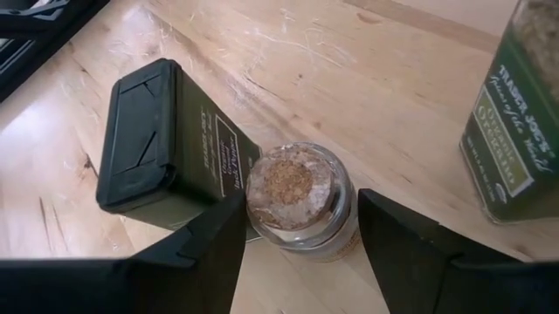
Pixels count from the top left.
**Question:** Before approaching the jar at (x=301, y=197), how far must I move horizontally and vertically to be lined up?
**Answer:** left by 0.1 inches / up by 0.4 inches

